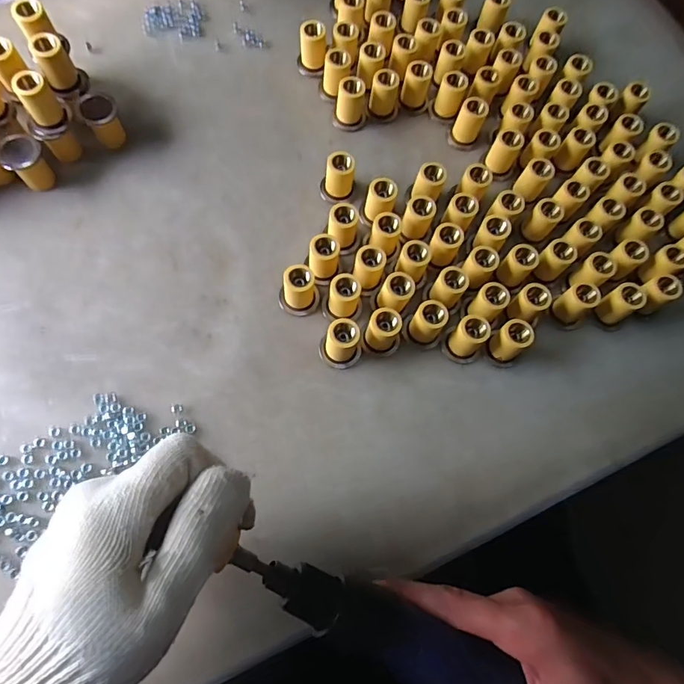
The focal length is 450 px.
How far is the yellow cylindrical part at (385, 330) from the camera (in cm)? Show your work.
Endpoints: (383, 308), (383, 353)
Physical size ~ 3.3 cm
Apparent size = 353 - 308 = 45 px
Distance from the camera = focal length * physical size / apparent size = 450 * 3.3 / 45 = 33.0 cm
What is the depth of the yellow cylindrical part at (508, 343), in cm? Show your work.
Endpoints: (490, 357), (530, 324)
Physical size ~ 3.8 cm
Apparent size = sqrt((530 - 490)**2 + (357 - 324)**2) = 52 px
Distance from the camera = focal length * physical size / apparent size = 450 * 3.8 / 52 = 32.9 cm
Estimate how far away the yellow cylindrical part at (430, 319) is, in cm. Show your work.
Endpoints: (439, 302), (416, 343)
Physical size ~ 3.5 cm
Apparent size = sqrt((439 - 416)**2 + (343 - 302)**2) = 47 px
Distance from the camera = focal length * physical size / apparent size = 450 * 3.5 / 47 = 33.5 cm
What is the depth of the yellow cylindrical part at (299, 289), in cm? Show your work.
Endpoints: (299, 264), (299, 315)
Physical size ~ 3.7 cm
Apparent size = 315 - 264 = 51 px
Distance from the camera = focal length * physical size / apparent size = 450 * 3.7 / 51 = 32.6 cm
